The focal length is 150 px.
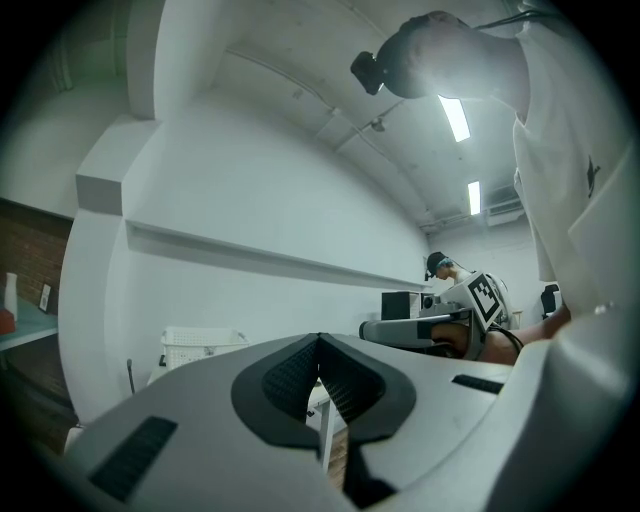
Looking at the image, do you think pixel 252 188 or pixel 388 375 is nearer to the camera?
pixel 388 375

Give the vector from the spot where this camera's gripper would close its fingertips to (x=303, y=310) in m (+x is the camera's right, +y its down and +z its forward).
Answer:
(-0.170, 0.436, 1.196)

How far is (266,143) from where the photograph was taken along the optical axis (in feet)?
3.860

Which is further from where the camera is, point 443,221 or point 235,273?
point 443,221

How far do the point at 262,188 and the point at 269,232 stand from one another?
375 mm

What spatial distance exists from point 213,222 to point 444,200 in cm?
407.4

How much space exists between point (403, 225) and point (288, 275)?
2.599 m

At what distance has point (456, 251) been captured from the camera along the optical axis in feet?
10.827

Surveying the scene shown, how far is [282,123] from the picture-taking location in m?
1.345

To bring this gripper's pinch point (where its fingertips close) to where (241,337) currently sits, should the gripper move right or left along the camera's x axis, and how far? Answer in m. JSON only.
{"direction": "left", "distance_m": 0.403}

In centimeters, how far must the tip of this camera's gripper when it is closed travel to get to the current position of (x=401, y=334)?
8.7

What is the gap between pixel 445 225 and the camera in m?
3.355

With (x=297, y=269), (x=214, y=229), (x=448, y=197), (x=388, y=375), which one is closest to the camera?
(x=388, y=375)

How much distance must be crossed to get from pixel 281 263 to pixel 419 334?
3.984 feet

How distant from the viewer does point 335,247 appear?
147.3cm

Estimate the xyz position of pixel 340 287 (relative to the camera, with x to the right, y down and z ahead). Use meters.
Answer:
(0.211, 0.347, 1.639)

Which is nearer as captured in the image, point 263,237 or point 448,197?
point 263,237

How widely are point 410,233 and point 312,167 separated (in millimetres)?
2576

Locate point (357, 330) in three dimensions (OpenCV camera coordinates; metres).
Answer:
(0.438, 0.904, 1.693)

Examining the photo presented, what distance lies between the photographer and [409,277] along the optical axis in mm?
2545

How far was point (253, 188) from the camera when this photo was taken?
104.6 cm

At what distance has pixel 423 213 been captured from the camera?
3090 mm

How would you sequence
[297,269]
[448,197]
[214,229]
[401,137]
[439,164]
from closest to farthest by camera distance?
1. [214,229]
2. [297,269]
3. [401,137]
4. [439,164]
5. [448,197]

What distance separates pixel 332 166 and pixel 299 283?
4.801 ft

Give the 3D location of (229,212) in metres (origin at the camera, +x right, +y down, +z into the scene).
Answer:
(-0.625, -0.299, 0.910)

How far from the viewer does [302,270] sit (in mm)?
1378

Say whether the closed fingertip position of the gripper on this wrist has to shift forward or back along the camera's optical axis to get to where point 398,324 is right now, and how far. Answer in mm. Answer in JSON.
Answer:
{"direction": "forward", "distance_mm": 35}
